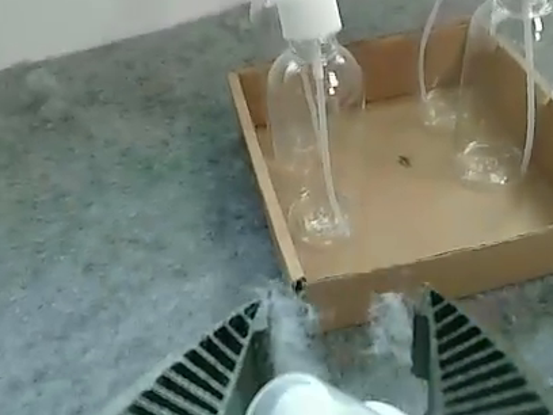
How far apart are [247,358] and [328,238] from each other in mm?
192

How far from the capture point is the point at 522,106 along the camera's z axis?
300mm

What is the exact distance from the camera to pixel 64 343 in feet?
0.91

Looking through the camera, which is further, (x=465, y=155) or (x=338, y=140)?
(x=465, y=155)

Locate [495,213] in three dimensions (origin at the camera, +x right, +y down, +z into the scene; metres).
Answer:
(0.109, 0.003, 0.301)

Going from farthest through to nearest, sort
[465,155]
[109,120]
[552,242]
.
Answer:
[109,120] > [465,155] > [552,242]

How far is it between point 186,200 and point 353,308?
12.1 cm

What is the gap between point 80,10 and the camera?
436 mm

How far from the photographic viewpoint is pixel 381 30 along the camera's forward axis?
42.7cm

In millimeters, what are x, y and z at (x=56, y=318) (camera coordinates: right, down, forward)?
(-101, 51, 288)

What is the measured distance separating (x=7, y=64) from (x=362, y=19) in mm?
252

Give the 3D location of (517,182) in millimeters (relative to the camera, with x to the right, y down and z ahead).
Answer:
(125, -13, 315)

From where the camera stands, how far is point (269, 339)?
11.9 cm

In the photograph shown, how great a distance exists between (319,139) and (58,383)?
0.15 meters

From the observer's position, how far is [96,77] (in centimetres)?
42.2

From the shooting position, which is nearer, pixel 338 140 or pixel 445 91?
pixel 338 140

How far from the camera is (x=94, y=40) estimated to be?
449mm

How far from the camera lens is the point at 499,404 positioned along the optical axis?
3.54 inches

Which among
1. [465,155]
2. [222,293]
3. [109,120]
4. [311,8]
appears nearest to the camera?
[311,8]

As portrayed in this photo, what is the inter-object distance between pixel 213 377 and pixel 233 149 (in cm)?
25.9

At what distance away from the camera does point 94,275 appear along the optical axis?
303mm

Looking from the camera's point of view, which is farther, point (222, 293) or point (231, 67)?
point (231, 67)

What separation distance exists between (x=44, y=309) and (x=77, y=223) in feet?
0.18
